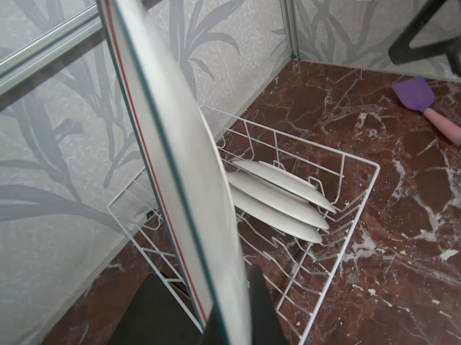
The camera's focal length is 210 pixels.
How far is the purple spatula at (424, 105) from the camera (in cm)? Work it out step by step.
True size ≈ 19.3 cm
Opposite edges: (404, 80), (456, 144)
Size in the image = √((456 − 404)² + (144 − 80)²) = 82 px
Depth = focal length × true size / size in the image = 210 × 19.3 / 82 = 49.4 cm
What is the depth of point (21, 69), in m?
0.326
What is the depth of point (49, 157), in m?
0.414
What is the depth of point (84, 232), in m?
0.506
